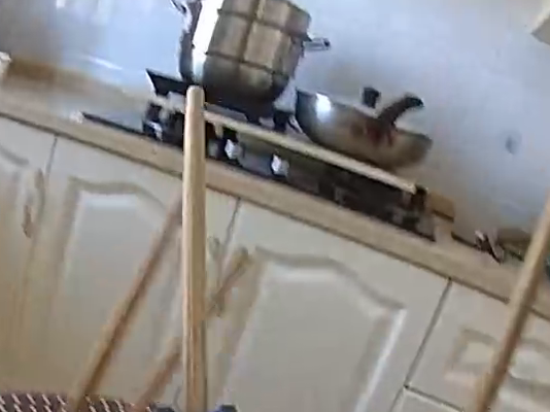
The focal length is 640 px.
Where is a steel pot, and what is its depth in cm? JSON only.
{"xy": [350, 129], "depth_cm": 120.8}
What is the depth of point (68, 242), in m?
1.299
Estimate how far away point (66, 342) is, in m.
1.353
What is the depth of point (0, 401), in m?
0.446
